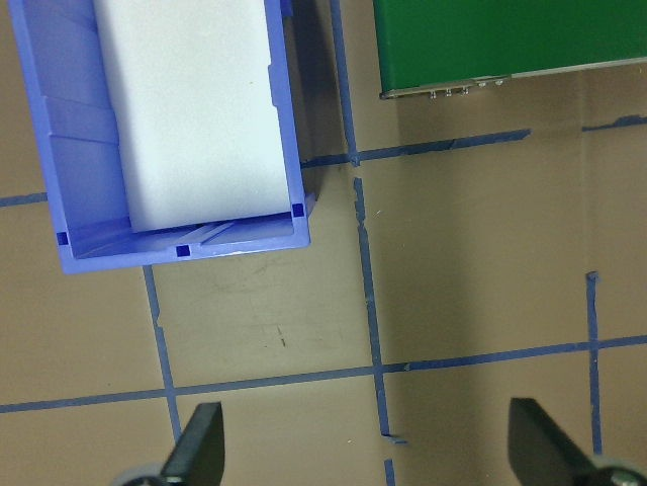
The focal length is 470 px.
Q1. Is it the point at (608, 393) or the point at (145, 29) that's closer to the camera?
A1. Looks like the point at (145, 29).

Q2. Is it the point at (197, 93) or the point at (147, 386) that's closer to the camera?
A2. Looks like the point at (197, 93).

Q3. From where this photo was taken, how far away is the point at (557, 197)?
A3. Estimated at 49.4 centimeters.

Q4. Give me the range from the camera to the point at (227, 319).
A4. 53.0 centimeters.

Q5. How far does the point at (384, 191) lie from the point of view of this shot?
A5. About 49.9 centimeters.

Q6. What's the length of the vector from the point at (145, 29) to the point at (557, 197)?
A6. Just about 45.1 centimeters.

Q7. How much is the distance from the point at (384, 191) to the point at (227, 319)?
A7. roughly 22.6 centimeters

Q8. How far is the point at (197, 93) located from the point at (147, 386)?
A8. Approximately 33.7 centimeters.

